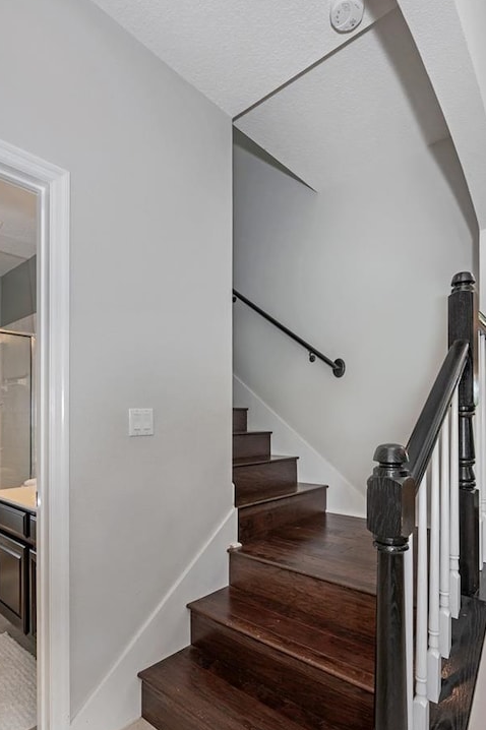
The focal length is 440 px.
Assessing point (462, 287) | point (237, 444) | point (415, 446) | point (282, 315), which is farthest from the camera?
point (282, 315)

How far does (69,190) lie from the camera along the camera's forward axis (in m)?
1.64

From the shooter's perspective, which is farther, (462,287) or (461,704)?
(462,287)

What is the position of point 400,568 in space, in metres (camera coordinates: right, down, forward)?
(0.34, 0.45, 0.93)

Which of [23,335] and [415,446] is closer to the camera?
[415,446]

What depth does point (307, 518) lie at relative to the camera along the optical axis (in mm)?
2718

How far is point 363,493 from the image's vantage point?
2796mm

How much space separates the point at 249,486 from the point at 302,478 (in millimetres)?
651

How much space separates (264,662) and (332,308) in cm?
217

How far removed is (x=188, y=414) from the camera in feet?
6.64

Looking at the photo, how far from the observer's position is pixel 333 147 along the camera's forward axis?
107 inches

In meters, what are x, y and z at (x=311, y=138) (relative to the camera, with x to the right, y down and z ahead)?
(0.40, -1.29, 2.63)

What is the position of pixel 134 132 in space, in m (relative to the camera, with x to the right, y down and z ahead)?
(-0.43, -0.93, 1.89)

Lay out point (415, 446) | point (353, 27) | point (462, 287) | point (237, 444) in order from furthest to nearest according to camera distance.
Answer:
point (237, 444) → point (353, 27) → point (462, 287) → point (415, 446)

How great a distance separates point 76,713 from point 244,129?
2.80 meters

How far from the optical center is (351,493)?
2866 millimetres

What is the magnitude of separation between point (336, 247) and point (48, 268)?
2045 mm

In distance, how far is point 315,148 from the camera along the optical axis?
2.73m

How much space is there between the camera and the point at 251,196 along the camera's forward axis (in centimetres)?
366

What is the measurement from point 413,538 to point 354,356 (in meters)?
1.92

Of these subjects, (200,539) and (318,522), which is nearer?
(200,539)

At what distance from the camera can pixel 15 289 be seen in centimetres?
402

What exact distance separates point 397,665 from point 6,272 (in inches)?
168
